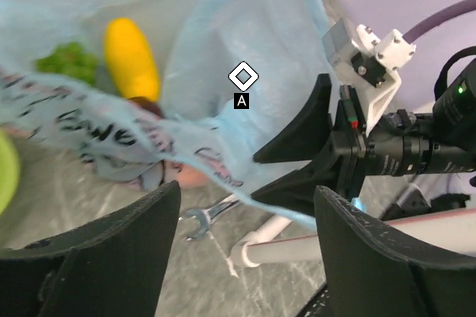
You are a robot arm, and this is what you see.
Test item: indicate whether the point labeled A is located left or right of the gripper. left
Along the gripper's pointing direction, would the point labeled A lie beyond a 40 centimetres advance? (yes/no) no
